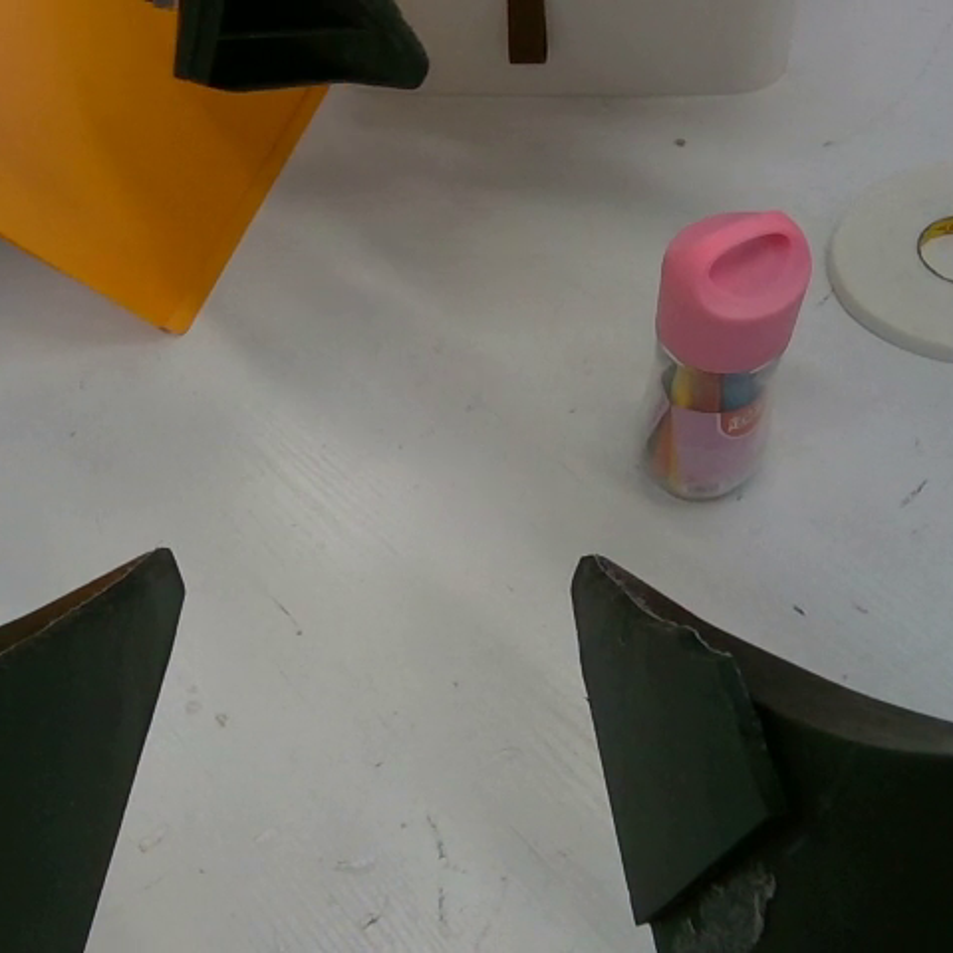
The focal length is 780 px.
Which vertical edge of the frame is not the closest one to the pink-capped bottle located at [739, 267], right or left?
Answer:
left
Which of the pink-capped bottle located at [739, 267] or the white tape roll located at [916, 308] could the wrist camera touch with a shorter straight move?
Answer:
the pink-capped bottle
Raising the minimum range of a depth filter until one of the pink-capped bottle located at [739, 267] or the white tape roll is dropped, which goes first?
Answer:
the pink-capped bottle
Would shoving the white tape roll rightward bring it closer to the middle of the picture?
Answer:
no
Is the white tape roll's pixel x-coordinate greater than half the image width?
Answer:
yes
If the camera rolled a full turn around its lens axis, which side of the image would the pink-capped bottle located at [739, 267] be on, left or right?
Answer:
right
